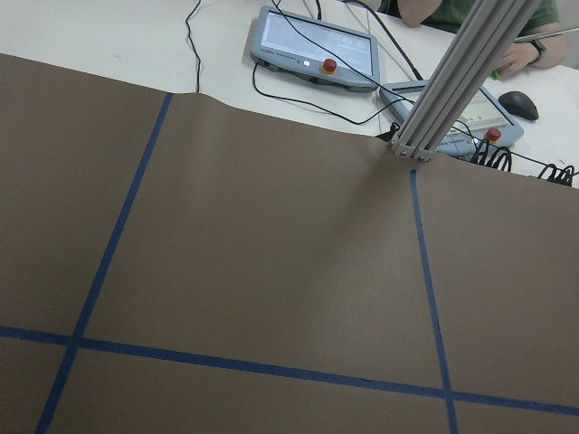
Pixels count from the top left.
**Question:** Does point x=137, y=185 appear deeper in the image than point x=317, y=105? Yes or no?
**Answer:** No

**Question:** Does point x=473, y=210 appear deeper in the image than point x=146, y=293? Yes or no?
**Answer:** Yes

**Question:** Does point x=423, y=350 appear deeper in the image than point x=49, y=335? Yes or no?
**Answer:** Yes

